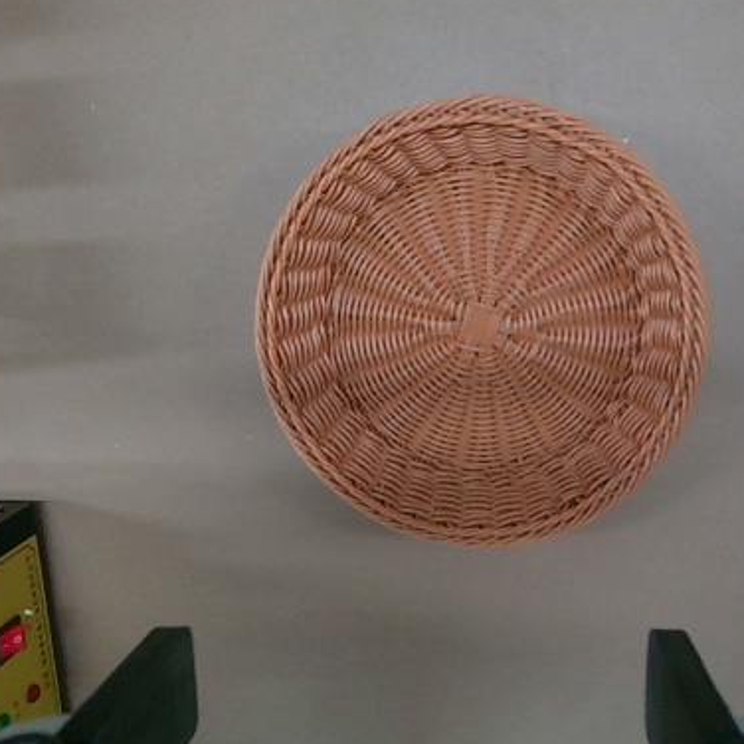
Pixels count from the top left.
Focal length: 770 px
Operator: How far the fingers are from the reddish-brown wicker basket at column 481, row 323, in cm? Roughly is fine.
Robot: roughly 39 cm
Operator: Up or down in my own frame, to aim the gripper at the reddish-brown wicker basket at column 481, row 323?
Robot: up
